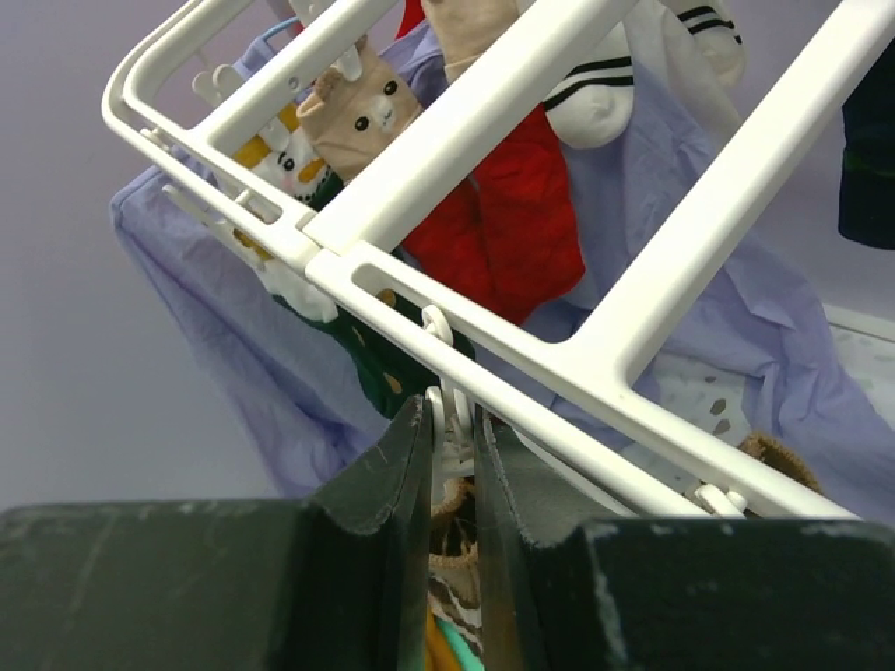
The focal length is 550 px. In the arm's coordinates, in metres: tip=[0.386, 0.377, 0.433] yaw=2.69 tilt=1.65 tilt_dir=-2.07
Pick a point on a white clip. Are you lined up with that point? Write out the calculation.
White clip: at (448, 406)
Spot straight below the gripper: (453, 410)
Gap right in the image ≈ 0.007 m
Gap up in the image ≈ -0.011 m
Image right, in the arm's axes = (cos(yaw), sin(yaw)) = (cos(2.69), sin(2.69)) = (-0.900, 0.436)
Image up, in the arm's axes = (-sin(yaw), cos(yaw)) = (-0.436, -0.900)
Move = gap right · image right + gap up · image up = 0.007 · (-0.900, 0.436) + (-0.011) · (-0.436, -0.900) = (-0.002, 0.013) m
Target = tip + move = (0.386, 0.377) + (-0.002, 0.013) = (0.384, 0.390) m
Distance to move = √((-0.002)² + 0.013²) = 0.013 m
Lined up (within 0.02 m)? 0.013 < 0.02, so yes
